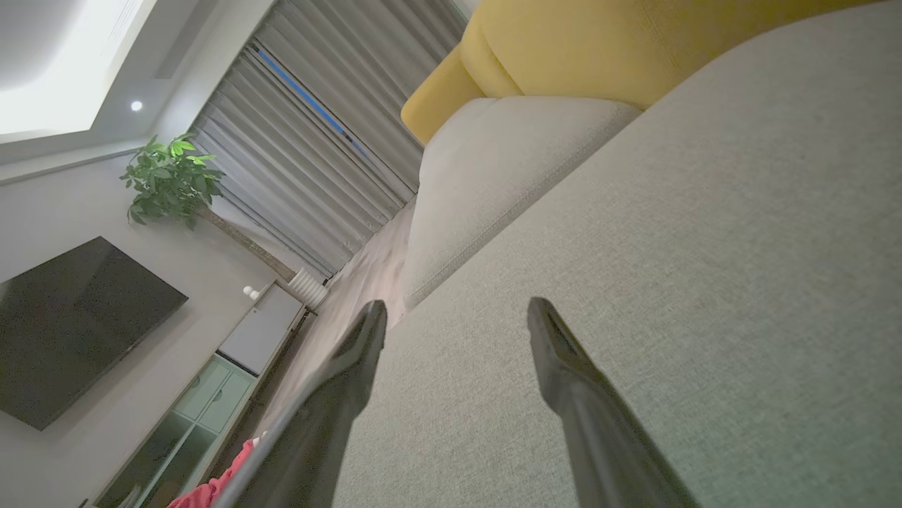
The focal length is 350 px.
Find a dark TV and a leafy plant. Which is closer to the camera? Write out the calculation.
Dark TV: at (70, 331), depth ≈ 191.1 cm
Leafy plant: at (173, 180), depth ≈ 284.1 cm
Depths: 191.1 < 284.1
Answer: dark TV
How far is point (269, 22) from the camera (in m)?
3.066
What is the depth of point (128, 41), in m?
2.327
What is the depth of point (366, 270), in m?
2.946
